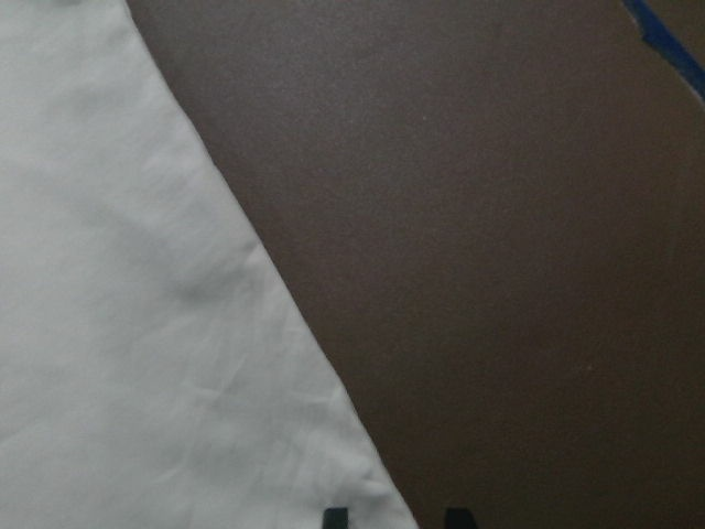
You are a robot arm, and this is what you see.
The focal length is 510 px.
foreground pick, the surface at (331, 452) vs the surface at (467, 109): surface at (331, 452)
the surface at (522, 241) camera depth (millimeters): 174
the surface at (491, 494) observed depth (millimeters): 158
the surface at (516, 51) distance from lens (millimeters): 190
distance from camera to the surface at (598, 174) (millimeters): 176
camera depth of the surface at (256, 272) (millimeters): 178
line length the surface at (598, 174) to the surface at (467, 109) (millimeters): 51
